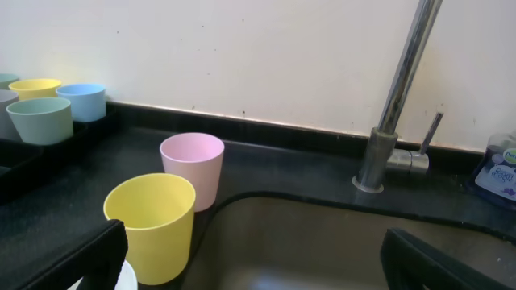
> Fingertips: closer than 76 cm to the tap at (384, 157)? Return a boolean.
true
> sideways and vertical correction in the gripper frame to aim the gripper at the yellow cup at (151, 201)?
left: 10.9 cm and down: 10.0 cm
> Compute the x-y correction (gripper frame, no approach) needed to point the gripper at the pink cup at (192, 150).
left: 9.0 cm and down: 9.6 cm
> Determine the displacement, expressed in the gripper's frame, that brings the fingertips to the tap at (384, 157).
right: 17.8 cm, down: 11.7 cm and forward: 25.5 cm
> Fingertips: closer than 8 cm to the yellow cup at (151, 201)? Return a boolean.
false
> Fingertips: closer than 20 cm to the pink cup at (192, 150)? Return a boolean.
false
